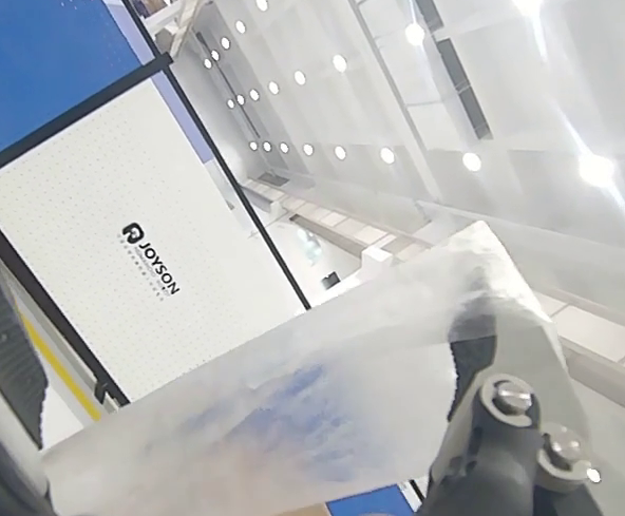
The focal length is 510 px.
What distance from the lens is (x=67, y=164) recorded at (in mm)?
2078

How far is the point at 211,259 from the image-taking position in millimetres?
2391

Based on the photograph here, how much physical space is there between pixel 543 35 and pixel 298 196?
7086mm

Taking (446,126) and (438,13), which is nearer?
(438,13)

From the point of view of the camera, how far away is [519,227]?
10966 millimetres

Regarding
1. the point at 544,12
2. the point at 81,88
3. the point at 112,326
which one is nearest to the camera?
the point at 81,88

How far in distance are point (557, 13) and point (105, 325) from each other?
8.049 m

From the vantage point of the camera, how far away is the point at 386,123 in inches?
469.85

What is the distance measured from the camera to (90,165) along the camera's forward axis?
83.13 inches

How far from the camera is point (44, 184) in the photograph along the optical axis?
2.070 m

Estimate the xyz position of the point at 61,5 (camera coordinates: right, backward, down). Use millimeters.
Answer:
(-1034, -1903, -1055)

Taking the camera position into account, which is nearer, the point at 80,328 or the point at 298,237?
the point at 80,328

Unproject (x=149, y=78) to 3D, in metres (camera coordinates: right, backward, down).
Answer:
(-0.703, -2.093, -0.786)

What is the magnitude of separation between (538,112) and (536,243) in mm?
2862

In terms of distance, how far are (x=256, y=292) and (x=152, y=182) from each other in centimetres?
74.0

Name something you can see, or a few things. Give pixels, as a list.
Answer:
- bag [281, 399]

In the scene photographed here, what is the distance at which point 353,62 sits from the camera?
37.489 ft

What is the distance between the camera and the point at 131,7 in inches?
78.84
